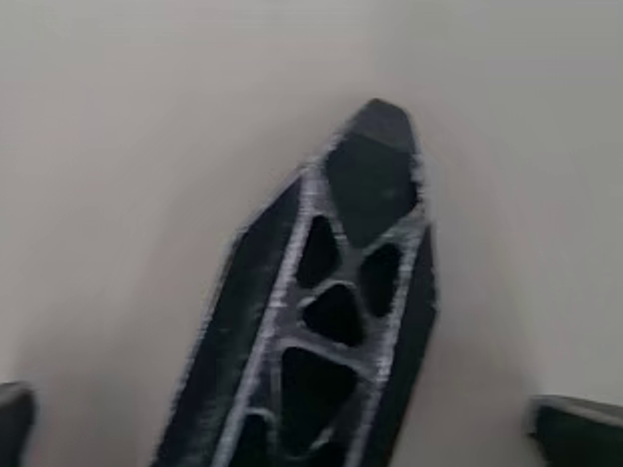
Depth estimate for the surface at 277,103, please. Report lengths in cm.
Its depth is about 11.0 cm.
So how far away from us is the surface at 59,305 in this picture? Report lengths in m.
Around 0.100 m.
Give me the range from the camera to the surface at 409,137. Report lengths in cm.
I'd estimate 10.2 cm.
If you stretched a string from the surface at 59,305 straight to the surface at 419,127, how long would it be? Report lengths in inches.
~2.1 in
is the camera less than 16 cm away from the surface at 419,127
Yes
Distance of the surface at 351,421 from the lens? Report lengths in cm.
I'd estimate 8.4 cm.
